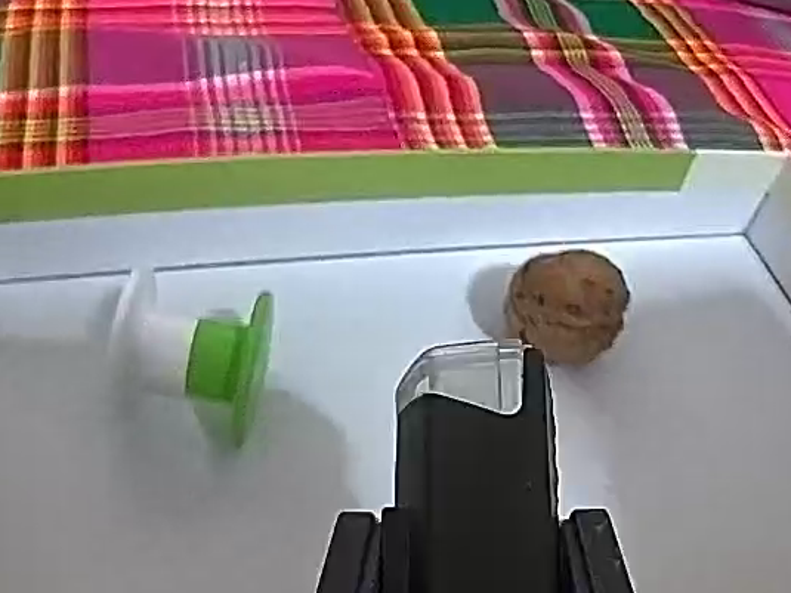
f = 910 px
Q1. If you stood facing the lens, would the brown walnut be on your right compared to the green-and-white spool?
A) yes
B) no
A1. B

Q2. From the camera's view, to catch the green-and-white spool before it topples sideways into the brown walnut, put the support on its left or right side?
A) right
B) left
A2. A

